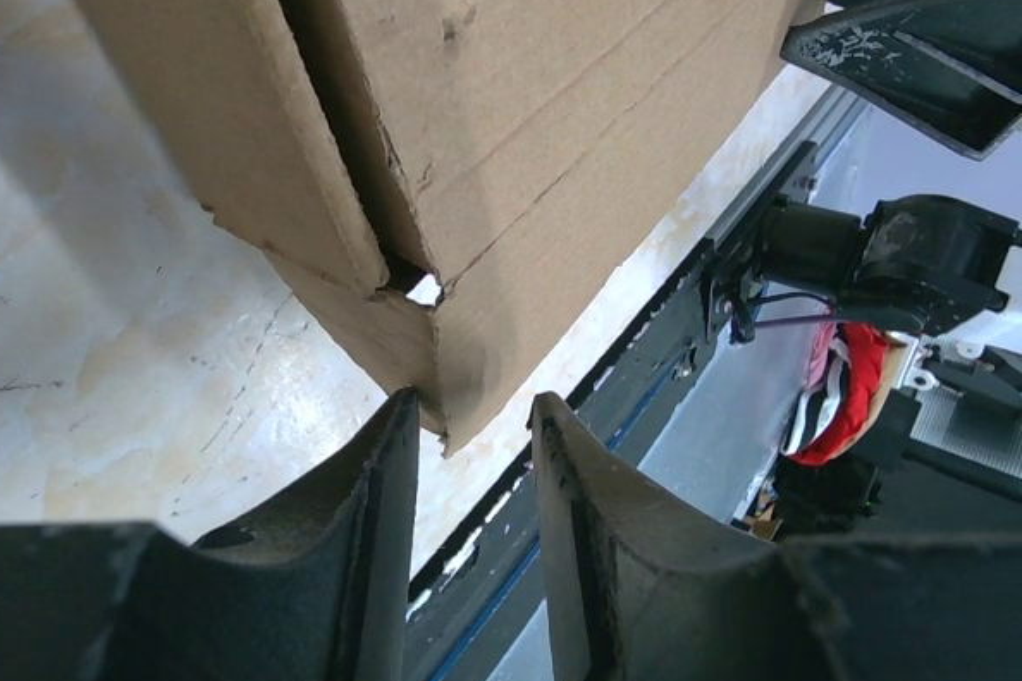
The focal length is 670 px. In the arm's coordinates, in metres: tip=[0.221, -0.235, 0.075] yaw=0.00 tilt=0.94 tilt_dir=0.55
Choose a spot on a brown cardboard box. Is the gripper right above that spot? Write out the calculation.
Brown cardboard box: pixel (474, 97)
Going straight down, the gripper lands at: (476, 405)
Error right in the picture: about -0.011 m
Error up in the picture: about 0.067 m
Picture right, in the arm's axes = (cos(yaw), sin(yaw)) = (cos(0.00), sin(0.00)) = (1.000, 0.000)
Picture up, in the arm's axes = (-sin(yaw), cos(yaw)) = (0.000, 1.000)
Move = error right * picture right + error up * picture up = -0.011 * (1.000, 0.000) + 0.067 * (0.000, 1.000) = (-0.011, 0.067) m
Target = tip + move = (0.221, -0.235) + (-0.011, 0.067) = (0.210, -0.168) m
Length of the move = sqrt((-0.011)^2 + 0.067^2) = 0.068 m
Lined up (within 0.02 m)? 0.068 >= 0.02, so no
